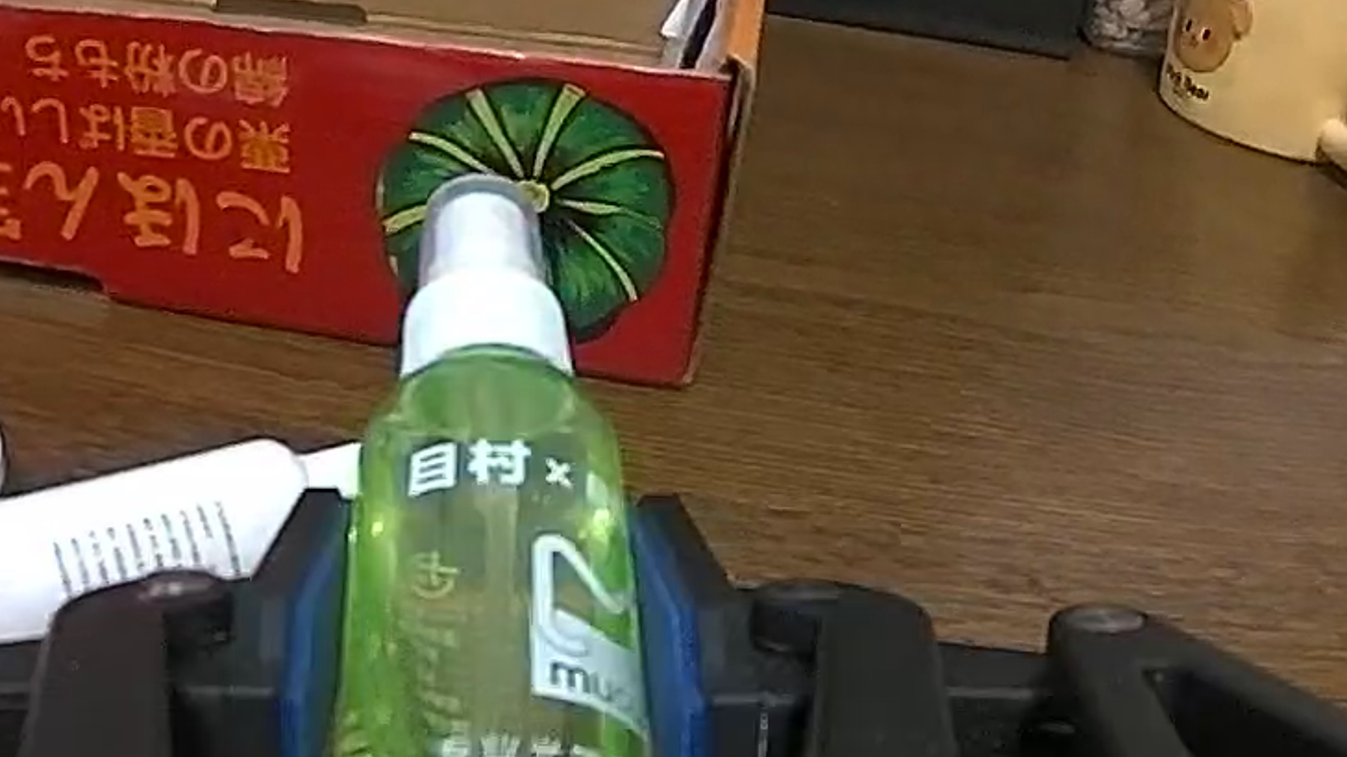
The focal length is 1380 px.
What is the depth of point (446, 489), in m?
0.128
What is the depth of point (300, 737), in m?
0.094
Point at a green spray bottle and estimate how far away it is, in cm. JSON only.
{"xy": [489, 606], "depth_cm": 11.5}
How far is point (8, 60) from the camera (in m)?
0.279
